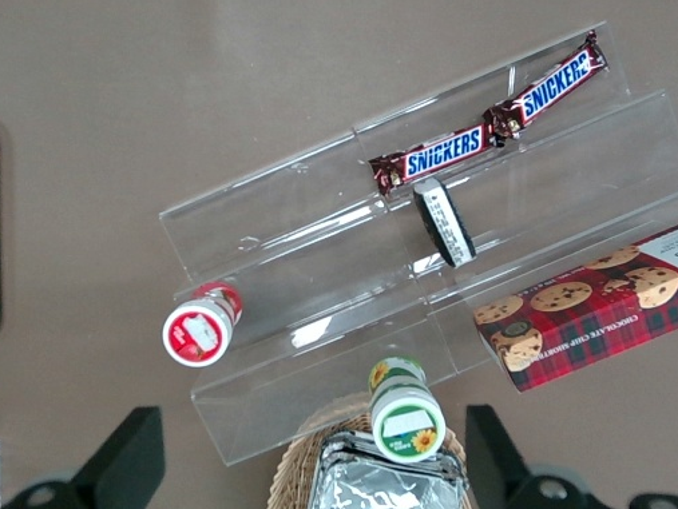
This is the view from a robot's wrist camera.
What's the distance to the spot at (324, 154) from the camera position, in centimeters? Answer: In camera coordinates, the spot at (324, 154) has a depth of 55.5 centimeters.
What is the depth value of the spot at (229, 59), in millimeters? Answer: Seen from the camera, the spot at (229, 59) lies at a depth of 541 millimeters.
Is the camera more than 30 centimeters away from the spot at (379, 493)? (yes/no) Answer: yes
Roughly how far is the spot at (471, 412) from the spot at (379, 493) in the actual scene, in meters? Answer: The real-world distance between the spot at (471, 412) and the spot at (379, 493) is approximately 0.461 meters.
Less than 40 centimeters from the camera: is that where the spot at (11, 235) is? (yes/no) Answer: no
